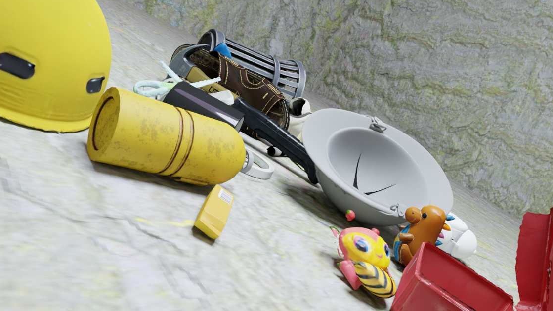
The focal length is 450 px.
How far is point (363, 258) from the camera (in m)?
0.444
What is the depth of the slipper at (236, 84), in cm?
84.8
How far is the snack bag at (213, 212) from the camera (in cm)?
42.0
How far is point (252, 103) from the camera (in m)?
0.760
